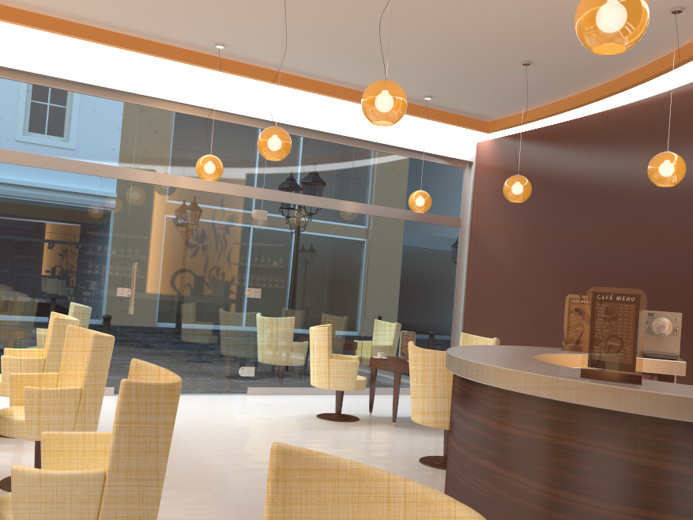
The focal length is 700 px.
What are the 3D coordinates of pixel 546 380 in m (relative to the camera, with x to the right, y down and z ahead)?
(0.89, 0.54, 3.11)

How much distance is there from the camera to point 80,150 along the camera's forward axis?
7.93 m

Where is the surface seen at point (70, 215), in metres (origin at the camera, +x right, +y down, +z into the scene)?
(-3.09, -0.50, 7.88)

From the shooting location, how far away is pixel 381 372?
9.84 meters

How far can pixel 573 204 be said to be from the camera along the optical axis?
8.71 metres

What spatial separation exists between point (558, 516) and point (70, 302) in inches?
248

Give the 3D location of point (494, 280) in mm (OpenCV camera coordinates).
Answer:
(2097, 286, 9925)

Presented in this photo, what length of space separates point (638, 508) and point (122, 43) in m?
6.89

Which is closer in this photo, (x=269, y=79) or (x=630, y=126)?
(x=630, y=126)

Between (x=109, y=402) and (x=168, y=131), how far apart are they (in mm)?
3220

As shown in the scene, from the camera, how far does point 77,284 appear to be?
7.90 meters

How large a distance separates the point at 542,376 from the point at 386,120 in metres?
2.03

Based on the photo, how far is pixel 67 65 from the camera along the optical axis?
7.79m

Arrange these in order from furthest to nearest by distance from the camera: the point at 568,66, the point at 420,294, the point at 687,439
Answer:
the point at 420,294 → the point at 568,66 → the point at 687,439

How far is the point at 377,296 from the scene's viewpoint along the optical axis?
9.81 meters

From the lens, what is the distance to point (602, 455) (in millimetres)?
2936

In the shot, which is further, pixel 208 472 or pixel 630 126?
pixel 630 126

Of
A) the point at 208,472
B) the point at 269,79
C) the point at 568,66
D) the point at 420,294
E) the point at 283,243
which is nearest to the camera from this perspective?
the point at 208,472

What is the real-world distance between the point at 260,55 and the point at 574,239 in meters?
4.36

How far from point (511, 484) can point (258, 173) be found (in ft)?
20.9

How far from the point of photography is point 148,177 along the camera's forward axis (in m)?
8.28

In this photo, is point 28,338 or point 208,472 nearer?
point 208,472

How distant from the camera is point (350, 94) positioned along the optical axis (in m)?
9.01
